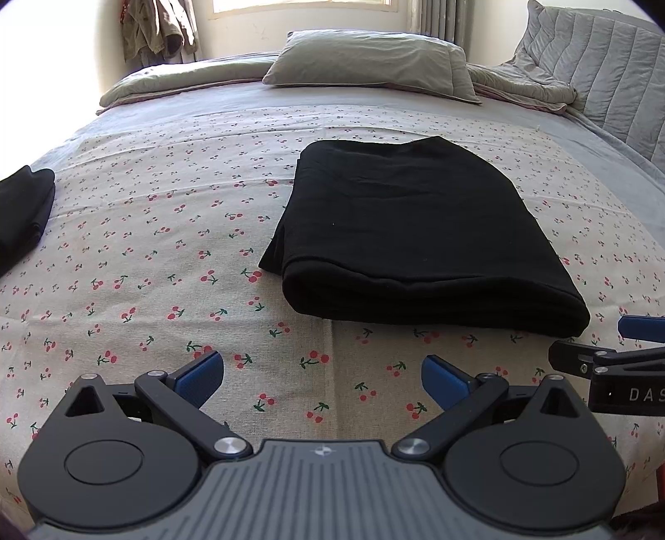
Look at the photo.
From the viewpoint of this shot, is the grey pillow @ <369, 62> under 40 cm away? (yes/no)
no

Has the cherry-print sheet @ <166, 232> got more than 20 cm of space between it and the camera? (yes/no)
yes

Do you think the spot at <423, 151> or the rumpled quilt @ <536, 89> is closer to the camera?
spot at <423, 151>

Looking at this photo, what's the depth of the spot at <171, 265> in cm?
25.3

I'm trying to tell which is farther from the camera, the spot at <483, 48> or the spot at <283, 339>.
spot at <483, 48>

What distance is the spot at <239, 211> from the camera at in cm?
30.9

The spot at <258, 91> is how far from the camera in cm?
79.2

